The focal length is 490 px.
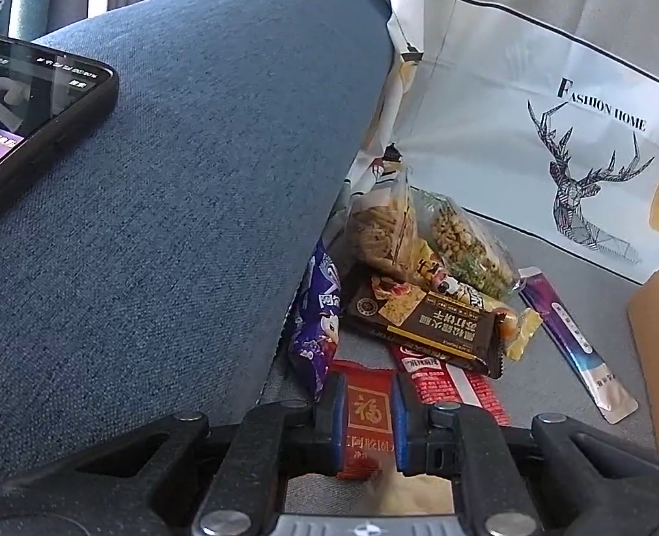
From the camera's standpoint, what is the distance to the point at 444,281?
34.7 centimetres

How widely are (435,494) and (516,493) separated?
18.9 cm

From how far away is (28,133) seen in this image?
0.353 ft

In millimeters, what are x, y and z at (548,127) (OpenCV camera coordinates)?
(259, -169, 520)

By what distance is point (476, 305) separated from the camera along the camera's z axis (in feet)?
1.107

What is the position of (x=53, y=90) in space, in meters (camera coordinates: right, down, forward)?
(-0.085, -0.053, 0.123)

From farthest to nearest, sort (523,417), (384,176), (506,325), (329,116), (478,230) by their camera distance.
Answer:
1. (384,176)
2. (478,230)
3. (506,325)
4. (523,417)
5. (329,116)

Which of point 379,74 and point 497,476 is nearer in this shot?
point 497,476

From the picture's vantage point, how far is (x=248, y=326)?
156mm

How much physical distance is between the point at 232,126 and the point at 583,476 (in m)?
0.165

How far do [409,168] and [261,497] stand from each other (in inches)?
19.11

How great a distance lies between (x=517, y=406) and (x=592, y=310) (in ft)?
0.529

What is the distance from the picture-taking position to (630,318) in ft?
1.341

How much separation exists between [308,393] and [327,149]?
0.134 m

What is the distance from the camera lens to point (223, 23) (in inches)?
9.23

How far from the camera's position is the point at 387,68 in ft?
1.457

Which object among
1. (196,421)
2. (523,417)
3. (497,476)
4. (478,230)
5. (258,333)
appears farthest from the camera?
(478,230)

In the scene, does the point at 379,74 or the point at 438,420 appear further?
the point at 379,74

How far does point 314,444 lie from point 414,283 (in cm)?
24.3

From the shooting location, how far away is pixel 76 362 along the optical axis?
0.098m

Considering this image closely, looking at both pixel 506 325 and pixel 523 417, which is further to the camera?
pixel 506 325

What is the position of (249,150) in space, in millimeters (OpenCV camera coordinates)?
(-31, -45, 181)

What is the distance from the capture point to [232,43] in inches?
8.65
